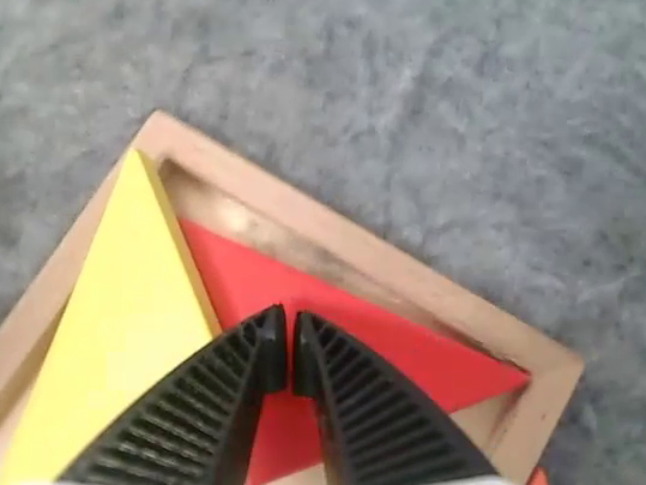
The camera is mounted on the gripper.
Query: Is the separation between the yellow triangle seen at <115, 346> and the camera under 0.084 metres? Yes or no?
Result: no
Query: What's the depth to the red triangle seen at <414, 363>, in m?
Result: Roughly 0.126 metres.
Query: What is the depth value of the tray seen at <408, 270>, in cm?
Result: The tray seen at <408, 270> sits about 13.0 centimetres away.
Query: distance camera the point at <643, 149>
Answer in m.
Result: 0.143 metres.
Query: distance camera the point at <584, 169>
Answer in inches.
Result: 5.6 inches from the camera.
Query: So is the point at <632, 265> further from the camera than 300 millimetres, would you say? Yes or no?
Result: no
